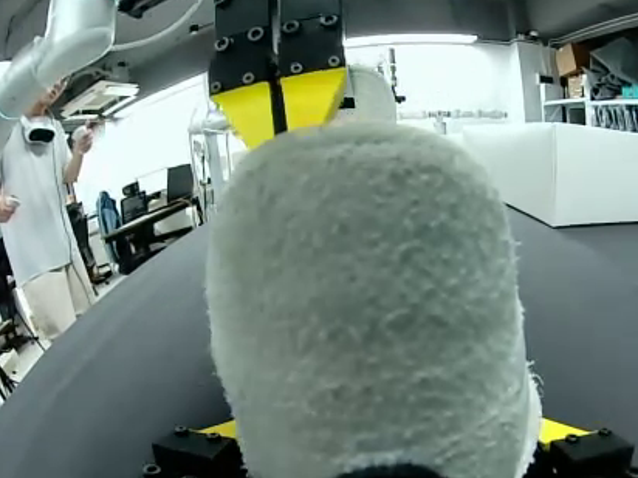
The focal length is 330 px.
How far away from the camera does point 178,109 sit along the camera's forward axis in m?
4.59

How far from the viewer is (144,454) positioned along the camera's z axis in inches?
5.24

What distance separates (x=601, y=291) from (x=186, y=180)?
2.40m

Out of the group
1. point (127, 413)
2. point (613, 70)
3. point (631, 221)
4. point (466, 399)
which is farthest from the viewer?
point (613, 70)

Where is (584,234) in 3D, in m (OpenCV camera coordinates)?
(0.323, -0.021, 0.306)

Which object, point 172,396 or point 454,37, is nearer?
point 172,396

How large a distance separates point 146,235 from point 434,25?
450.1 centimetres

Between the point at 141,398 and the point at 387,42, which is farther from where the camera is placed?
the point at 387,42

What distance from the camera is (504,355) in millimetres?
52

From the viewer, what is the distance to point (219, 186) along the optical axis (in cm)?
207.6

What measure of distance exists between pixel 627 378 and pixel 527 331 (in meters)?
0.07

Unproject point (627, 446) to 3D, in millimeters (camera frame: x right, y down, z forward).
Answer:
(72, 48, 39)

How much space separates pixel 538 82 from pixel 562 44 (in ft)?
2.79

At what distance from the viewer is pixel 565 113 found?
3.47 m

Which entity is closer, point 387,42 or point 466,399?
point 466,399

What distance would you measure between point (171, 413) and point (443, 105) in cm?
478.0

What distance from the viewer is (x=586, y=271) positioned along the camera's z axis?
8.71 inches

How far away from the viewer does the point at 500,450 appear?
0.05m

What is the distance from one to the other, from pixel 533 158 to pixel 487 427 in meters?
0.44

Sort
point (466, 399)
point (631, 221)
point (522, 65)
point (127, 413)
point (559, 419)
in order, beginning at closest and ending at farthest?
point (466, 399) < point (559, 419) < point (127, 413) < point (631, 221) < point (522, 65)

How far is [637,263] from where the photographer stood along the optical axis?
0.690 ft

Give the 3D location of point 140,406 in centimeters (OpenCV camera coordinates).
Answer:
(-12.8, 10.1, 17.5)

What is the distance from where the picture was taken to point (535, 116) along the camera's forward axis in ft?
12.48
